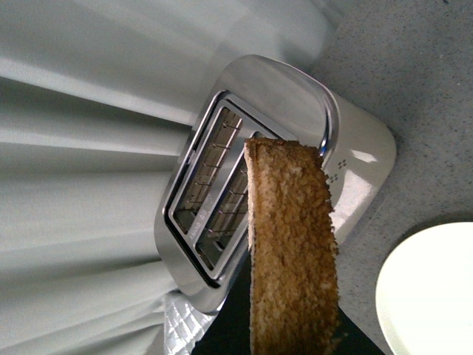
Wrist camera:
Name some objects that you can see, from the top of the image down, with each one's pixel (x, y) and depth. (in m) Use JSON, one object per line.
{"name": "white curtain", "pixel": [100, 100], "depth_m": 0.311}
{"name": "silver toaster", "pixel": [201, 225], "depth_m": 0.302}
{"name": "white plate", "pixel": [424, 288], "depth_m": 0.318}

